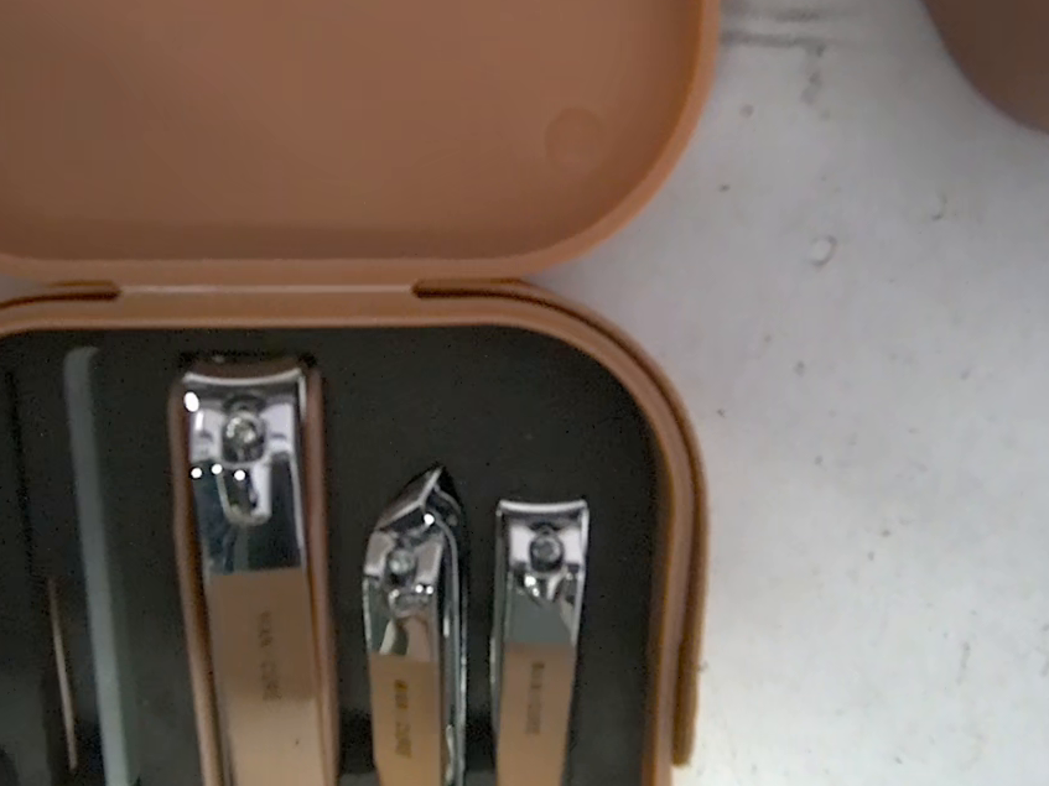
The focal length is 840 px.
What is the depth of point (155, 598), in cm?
11.1
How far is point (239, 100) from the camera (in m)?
0.105
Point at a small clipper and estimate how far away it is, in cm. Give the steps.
Position in the image: (415, 539)
Endpoints: (369, 667), (465, 665)
Apparent size = sqrt((465 - 369)^2 + (667 - 665)^2) = 96 px
Physical size ≈ 1.3 cm
Distance = focal length * physical size / apparent size = 840 * 1.3 / 96 = 11.4 cm
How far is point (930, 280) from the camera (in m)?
0.122
